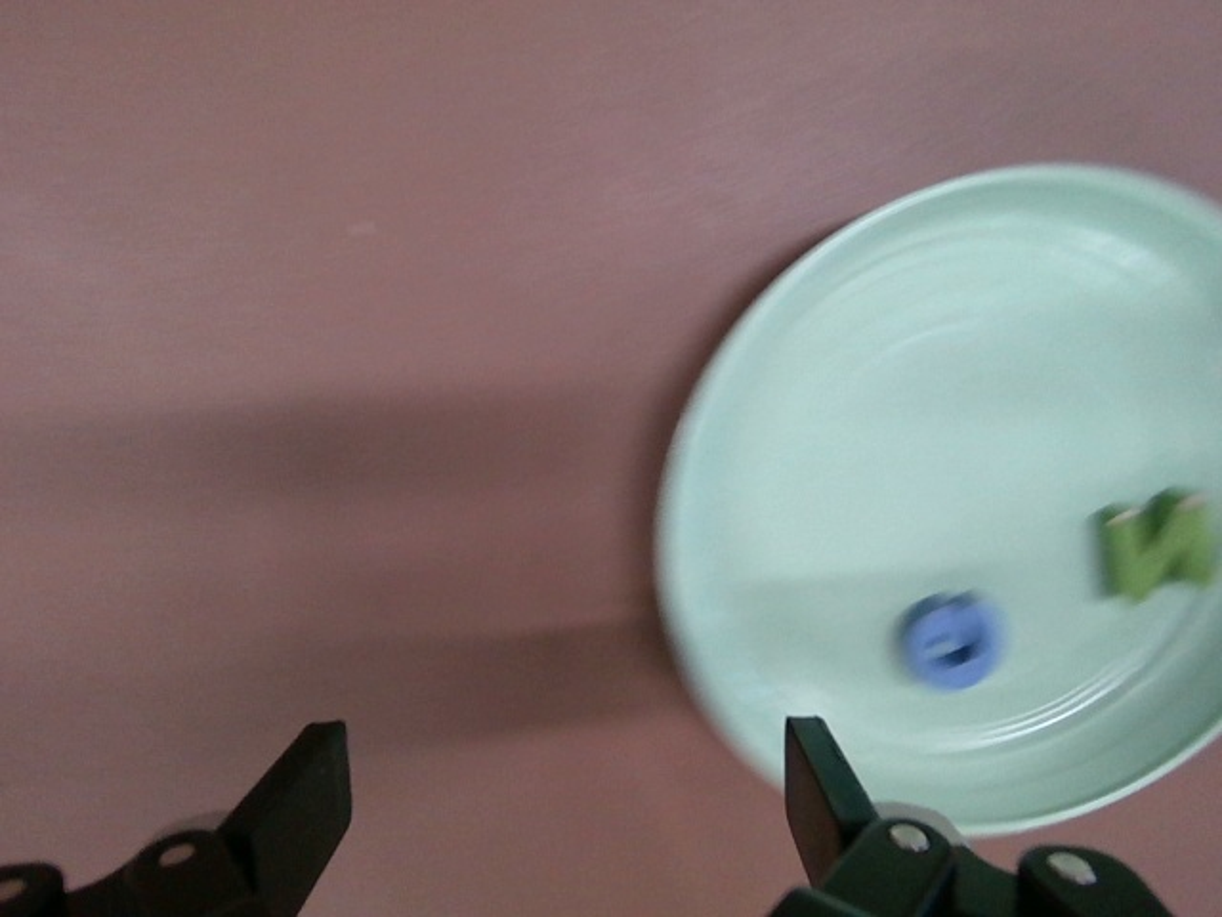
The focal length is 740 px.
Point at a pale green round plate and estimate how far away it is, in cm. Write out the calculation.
Location: (986, 367)
Edges: (940, 186), (940, 809)
Span in pixels = 809 - 186 = 623 px
Physical span ≈ 19.0 cm
Depth = focal length * physical span / span in pixels = 740 * 19.0 / 623 = 22.6 cm
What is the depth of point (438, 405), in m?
0.220
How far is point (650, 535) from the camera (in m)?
0.231
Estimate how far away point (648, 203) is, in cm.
21.2
